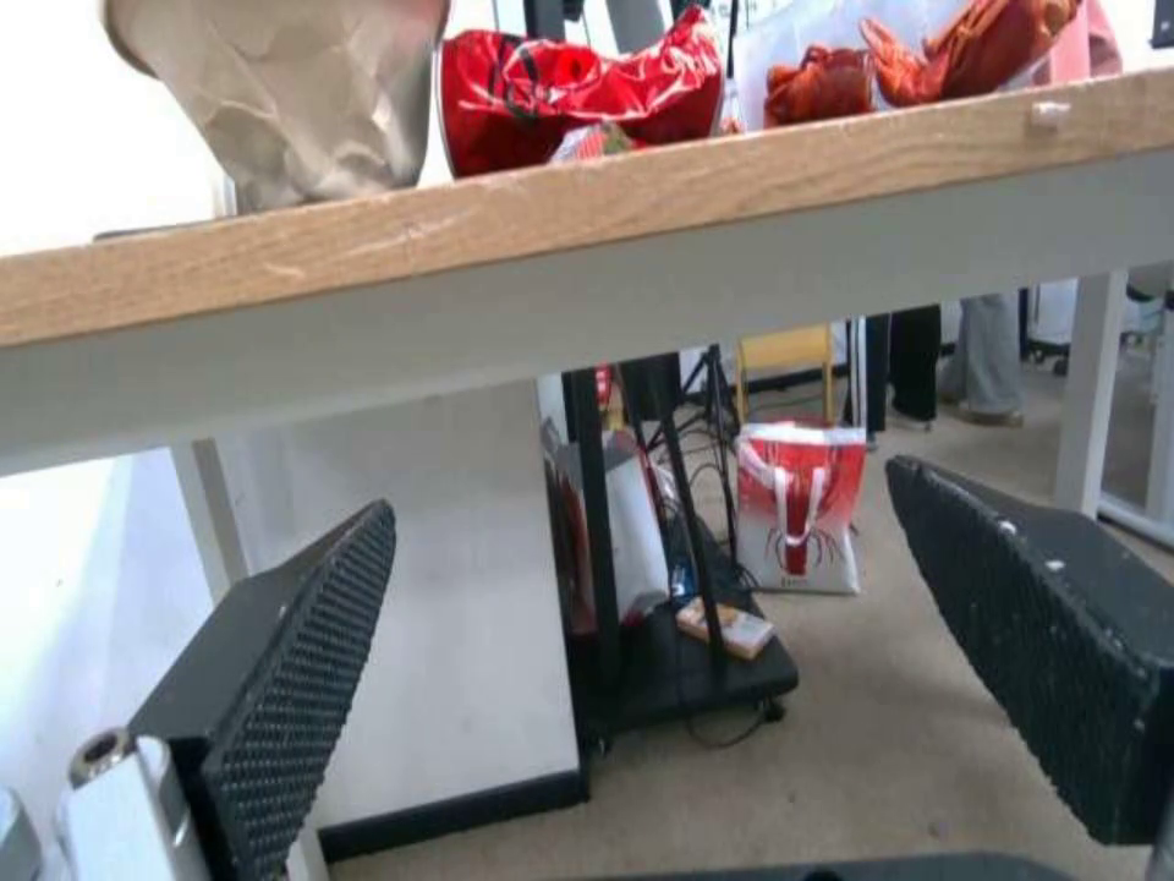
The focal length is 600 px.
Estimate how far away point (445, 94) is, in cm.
26.0
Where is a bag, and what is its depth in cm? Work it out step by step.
Pixel: (801, 472)
Edges: (737, 505), (852, 510)
Span in the image = √((852 - 737)² + (510 - 505)²) = 115 px
True span ≈ 26.3 cm
Depth = focal length × true span / span in the image = 600 × 26.3 / 115 = 137.2 cm
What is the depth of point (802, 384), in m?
3.037
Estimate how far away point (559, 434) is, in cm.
130.2
